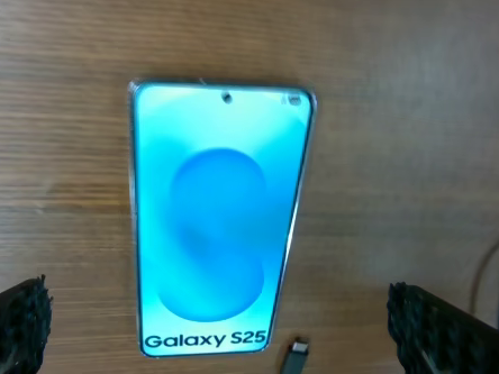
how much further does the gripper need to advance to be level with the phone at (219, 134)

6.4 cm

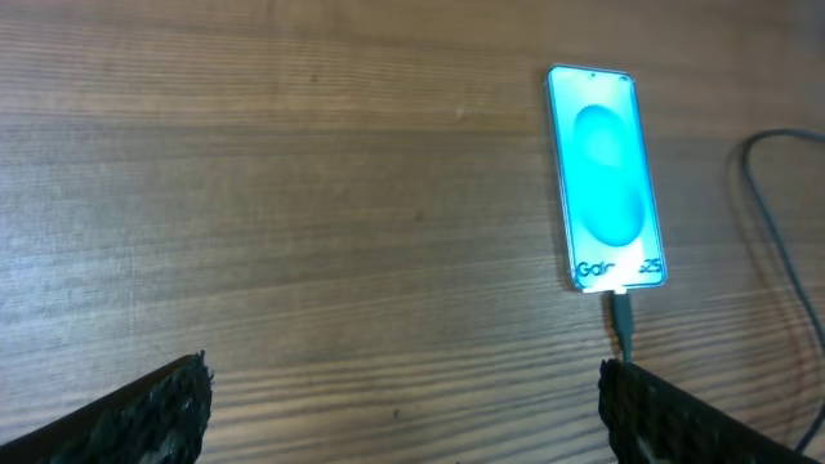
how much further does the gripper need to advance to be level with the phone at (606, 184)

18.3 cm

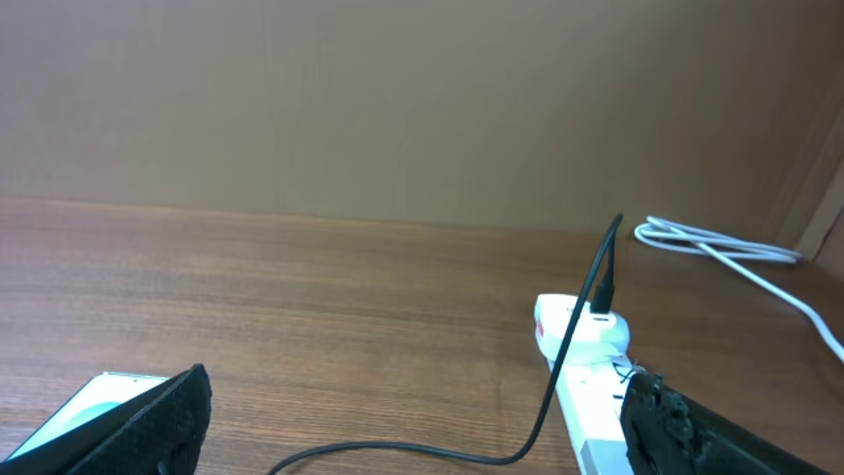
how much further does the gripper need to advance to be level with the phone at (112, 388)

16.6 cm

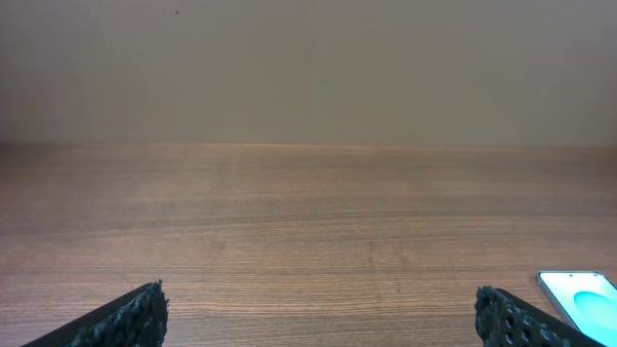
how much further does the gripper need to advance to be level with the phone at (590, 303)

16.0 cm

